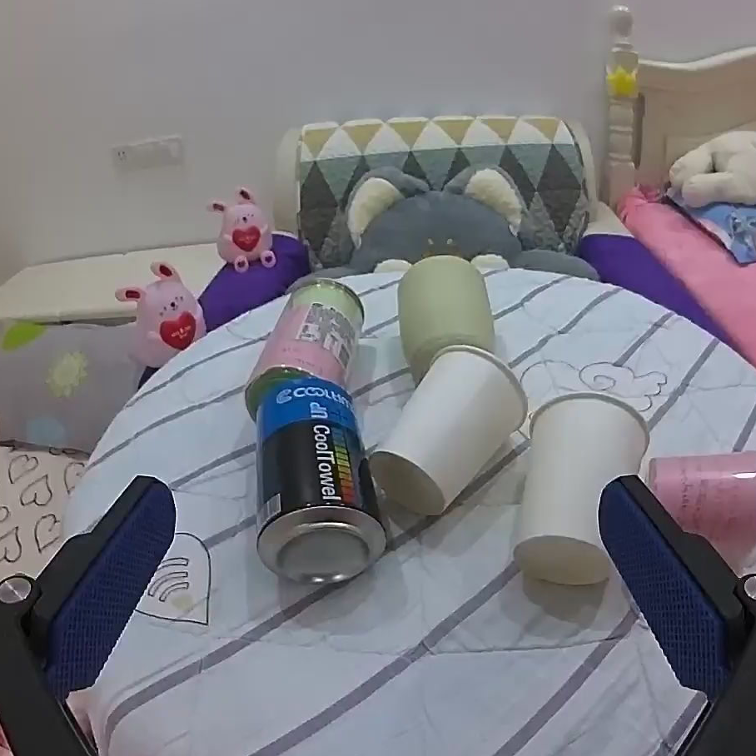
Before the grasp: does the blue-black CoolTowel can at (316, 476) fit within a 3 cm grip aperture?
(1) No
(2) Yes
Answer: (1) No
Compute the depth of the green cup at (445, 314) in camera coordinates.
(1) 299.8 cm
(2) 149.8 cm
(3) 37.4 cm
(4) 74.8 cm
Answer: (3) 37.4 cm
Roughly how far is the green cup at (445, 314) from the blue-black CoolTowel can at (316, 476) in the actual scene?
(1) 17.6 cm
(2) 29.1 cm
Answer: (1) 17.6 cm
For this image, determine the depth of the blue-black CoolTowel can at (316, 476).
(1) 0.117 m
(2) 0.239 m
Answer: (2) 0.239 m
